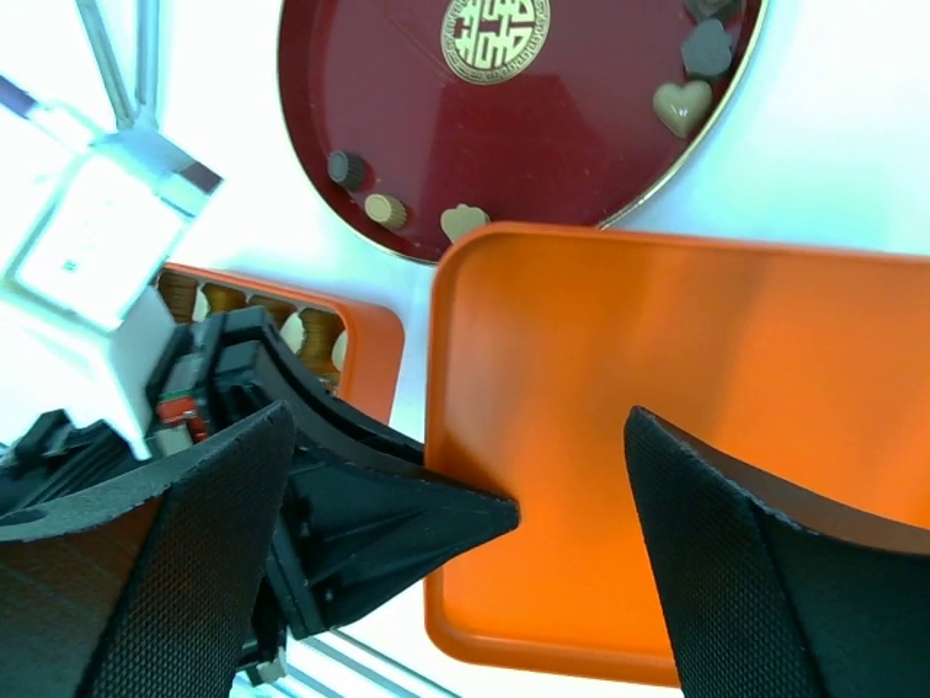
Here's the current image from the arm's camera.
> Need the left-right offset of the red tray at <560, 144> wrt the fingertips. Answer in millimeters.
Right by 55 millimeters
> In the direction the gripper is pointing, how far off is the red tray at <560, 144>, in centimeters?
21.8 centimeters
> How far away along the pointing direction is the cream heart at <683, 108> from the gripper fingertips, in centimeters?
20.0 centimeters
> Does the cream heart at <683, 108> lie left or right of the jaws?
Right
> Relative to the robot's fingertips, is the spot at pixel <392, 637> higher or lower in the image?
Lower
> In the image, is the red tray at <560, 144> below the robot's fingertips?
No
